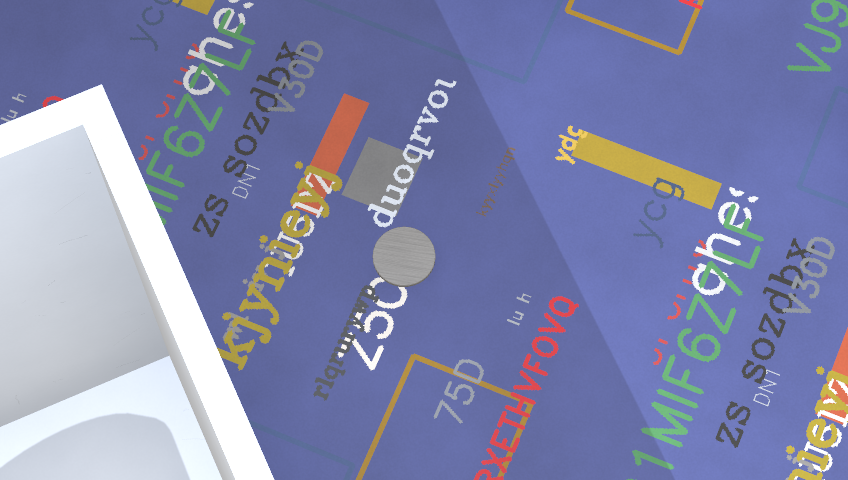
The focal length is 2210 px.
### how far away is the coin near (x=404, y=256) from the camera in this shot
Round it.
about 84 cm

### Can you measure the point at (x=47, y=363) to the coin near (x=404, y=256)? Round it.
about 14 cm

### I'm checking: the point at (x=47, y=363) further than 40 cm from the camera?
yes

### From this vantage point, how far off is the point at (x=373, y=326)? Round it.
about 83 cm

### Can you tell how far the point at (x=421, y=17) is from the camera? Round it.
about 88 cm

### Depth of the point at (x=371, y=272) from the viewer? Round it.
about 84 cm

